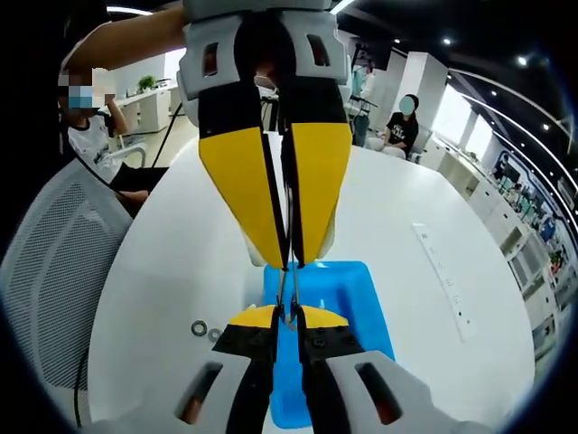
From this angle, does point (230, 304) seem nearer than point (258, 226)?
No

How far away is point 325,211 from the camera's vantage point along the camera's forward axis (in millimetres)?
62

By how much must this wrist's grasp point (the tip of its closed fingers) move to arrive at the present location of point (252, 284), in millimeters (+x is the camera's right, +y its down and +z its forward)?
(-52, 18, 103)

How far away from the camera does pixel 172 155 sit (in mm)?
1809

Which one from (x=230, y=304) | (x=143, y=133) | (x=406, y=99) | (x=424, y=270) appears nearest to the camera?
(x=230, y=304)

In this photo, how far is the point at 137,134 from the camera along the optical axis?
2.226 metres

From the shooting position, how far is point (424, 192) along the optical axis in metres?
0.539

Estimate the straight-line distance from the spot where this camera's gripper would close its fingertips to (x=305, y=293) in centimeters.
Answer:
10.8

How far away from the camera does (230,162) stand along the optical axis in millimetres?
56

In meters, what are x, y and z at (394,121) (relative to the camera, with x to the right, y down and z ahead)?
(1.157, -1.110, 1.701)

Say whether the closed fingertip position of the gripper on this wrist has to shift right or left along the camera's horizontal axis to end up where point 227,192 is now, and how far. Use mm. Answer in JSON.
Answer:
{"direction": "left", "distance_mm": 24}

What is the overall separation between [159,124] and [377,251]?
342.9 cm

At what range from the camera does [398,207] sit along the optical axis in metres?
0.425

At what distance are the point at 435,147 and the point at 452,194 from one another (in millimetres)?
2301

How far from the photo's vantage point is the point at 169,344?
14.6 cm

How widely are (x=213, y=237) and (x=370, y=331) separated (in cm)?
24.6

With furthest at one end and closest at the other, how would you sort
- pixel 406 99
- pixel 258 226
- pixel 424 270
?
pixel 406 99, pixel 424 270, pixel 258 226

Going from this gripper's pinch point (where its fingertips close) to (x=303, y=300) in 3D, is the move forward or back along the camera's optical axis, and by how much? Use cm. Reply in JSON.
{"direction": "forward", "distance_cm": 9.6}

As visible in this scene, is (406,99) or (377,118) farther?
(377,118)

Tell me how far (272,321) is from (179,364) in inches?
6.26

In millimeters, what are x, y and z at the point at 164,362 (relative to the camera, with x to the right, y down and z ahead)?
(-136, 153, 129)

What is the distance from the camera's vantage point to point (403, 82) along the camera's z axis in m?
2.712

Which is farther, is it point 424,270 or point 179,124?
point 179,124

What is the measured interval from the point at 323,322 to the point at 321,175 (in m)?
0.068

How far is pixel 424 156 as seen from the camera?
237.0 centimetres

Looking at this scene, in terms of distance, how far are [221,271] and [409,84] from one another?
176.14 inches

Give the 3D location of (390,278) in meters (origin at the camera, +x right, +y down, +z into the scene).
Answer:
(0.160, 0.092, 0.268)
